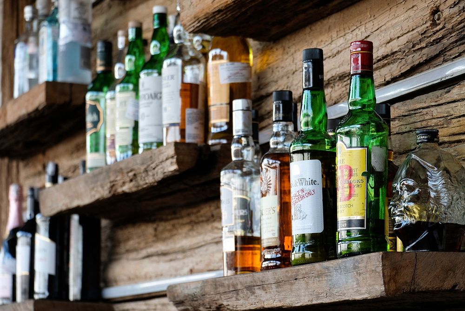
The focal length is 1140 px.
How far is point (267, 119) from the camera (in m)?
2.026
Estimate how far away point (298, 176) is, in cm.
160.7
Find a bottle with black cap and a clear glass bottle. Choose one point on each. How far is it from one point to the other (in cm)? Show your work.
Bottle with black cap: at (312, 171), depth ≈ 159.9 cm
Clear glass bottle: at (241, 198), depth ≈ 181.1 cm
Offset in the image plane ≈ 10.8 cm
Depth offset = 181.1 - 159.9 = 21.2 cm
Total distance = sqrt(offset in the image plane^2 + depth offset^2) = sqrt(10.8^2 + 21.2^2) = 23.8 cm
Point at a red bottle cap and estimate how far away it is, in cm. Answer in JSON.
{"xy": [361, 57], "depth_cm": 156.6}
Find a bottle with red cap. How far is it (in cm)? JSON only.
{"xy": [362, 163], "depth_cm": 153.3}
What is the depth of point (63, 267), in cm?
244.6
